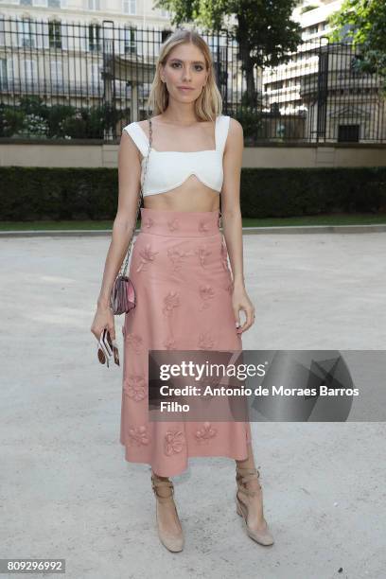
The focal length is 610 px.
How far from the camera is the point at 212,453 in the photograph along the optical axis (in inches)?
105

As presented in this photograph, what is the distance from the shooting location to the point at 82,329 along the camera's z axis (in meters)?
5.95

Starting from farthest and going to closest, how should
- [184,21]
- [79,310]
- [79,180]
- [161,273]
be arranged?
[184,21]
[79,180]
[79,310]
[161,273]

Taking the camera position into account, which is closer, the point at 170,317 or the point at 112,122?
the point at 170,317

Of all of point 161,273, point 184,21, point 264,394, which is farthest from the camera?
point 184,21

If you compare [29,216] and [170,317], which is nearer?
[170,317]

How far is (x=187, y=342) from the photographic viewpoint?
2.60m

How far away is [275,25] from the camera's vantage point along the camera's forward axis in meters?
32.2

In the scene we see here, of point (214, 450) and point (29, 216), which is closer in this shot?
point (214, 450)

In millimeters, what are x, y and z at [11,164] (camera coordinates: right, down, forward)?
(-4728, -3271, 15852)

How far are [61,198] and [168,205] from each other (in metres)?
13.1

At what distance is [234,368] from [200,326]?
9.6 inches

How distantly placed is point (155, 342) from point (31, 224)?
12.6 meters

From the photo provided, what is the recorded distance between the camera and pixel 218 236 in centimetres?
266

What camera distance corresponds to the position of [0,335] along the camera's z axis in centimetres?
572

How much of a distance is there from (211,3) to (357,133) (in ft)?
47.1

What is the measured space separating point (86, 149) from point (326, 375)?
12.9 metres

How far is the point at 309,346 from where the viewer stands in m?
5.36

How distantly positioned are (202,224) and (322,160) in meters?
16.3

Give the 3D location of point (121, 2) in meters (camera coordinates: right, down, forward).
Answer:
(-9.00, -36.19, 76.56)

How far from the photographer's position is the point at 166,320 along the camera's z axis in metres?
2.55

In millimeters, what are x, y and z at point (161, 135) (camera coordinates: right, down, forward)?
(-134, -650, 2568)

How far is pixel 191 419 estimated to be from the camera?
265cm
